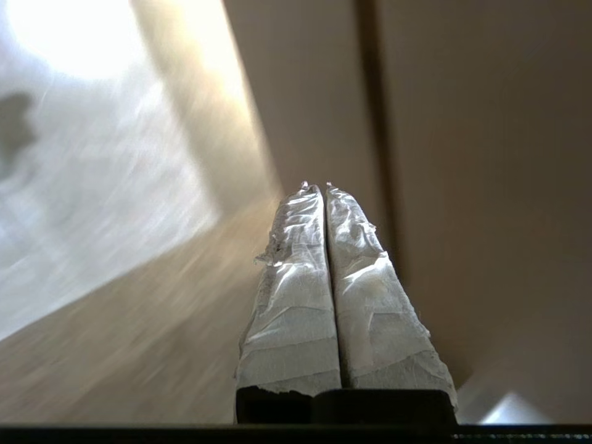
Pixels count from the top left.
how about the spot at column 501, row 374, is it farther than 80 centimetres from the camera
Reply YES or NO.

NO

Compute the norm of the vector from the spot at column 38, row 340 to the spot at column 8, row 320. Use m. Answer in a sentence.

The spot at column 38, row 340 and the spot at column 8, row 320 are 0.085 metres apart.

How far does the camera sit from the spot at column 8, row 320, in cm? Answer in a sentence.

The spot at column 8, row 320 appears at a camera distance of 76.0 centimetres.

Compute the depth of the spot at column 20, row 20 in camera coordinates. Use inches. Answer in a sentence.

The spot at column 20, row 20 has a depth from the camera of 23.8 inches.

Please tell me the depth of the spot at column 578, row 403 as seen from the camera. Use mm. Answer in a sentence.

Seen from the camera, the spot at column 578, row 403 lies at a depth of 384 millimetres.

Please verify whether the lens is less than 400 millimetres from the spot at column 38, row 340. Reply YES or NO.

NO

